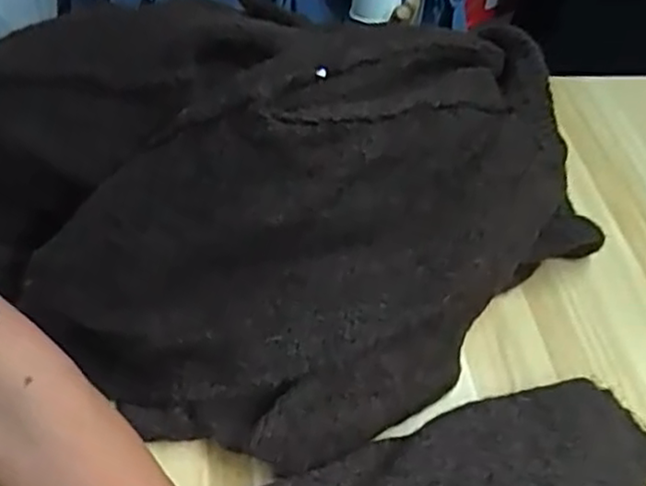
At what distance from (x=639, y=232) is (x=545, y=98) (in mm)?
262

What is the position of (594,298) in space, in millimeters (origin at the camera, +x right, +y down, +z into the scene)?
(277, 59, 767)

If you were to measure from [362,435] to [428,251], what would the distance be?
0.534 ft

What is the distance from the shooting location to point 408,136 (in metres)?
0.618

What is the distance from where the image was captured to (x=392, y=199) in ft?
2.042

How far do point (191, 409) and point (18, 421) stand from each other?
23.4 cm

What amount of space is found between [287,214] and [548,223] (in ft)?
0.978

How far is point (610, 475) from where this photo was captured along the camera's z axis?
1.930ft

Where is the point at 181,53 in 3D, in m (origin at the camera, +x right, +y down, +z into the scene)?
(-0.117, -0.155, 0.578)

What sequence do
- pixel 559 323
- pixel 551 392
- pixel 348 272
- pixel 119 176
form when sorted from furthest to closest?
pixel 559 323 → pixel 551 392 → pixel 348 272 → pixel 119 176

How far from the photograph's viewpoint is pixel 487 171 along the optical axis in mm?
657

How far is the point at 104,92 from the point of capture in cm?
57.1

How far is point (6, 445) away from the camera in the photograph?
1.138 ft

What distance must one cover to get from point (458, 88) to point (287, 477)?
0.378m

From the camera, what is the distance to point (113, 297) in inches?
21.77

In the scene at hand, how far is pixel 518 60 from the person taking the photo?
2.343 ft

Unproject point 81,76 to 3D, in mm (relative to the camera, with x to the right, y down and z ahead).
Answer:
(-203, -141, 583)

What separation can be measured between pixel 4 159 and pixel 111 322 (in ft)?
0.588

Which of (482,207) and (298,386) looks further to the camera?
(482,207)

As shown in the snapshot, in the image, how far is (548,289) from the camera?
76.7 centimetres

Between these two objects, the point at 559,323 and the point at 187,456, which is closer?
the point at 187,456

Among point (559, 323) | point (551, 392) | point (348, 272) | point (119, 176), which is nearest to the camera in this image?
point (119, 176)

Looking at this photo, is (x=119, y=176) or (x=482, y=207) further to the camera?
(x=482, y=207)
